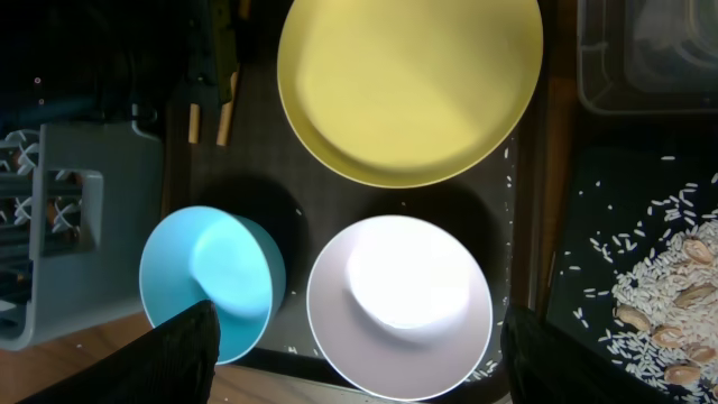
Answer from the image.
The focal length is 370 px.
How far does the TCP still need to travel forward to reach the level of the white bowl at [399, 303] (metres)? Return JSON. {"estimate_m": 0.144}
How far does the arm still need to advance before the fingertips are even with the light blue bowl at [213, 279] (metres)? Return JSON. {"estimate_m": 0.189}
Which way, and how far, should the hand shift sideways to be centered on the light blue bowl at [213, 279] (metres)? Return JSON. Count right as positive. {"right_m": -0.126}
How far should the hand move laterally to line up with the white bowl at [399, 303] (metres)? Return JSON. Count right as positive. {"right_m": 0.032}
